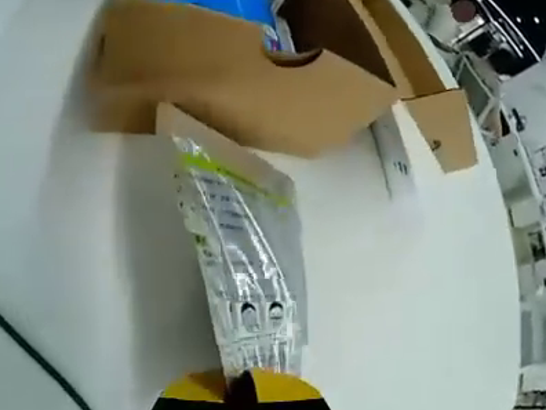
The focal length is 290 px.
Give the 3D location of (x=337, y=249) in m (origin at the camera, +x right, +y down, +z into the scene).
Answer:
(0.047, 0.031, 0.206)

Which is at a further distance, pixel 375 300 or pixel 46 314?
pixel 375 300

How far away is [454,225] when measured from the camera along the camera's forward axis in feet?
1.115

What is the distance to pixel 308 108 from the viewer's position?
0.151m

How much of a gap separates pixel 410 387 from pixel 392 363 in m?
0.044

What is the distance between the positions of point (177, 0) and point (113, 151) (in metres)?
0.104

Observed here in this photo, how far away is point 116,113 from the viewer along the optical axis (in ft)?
0.427

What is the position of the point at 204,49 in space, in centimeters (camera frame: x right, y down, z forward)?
(-2.5, -6.4, 10.4)

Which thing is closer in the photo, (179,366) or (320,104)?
(179,366)

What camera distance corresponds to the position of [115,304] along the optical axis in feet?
0.399

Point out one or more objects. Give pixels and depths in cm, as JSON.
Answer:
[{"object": "open shoe box", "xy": [224, 76], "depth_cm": 12.2}]

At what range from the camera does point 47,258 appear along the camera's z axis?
0.364 ft

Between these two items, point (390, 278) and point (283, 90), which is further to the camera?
point (390, 278)

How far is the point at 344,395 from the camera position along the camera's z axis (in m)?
0.171

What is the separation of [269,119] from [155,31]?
82 mm

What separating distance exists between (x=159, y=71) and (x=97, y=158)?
0.067m

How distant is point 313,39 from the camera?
21.1 centimetres

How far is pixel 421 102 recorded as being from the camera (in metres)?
0.142
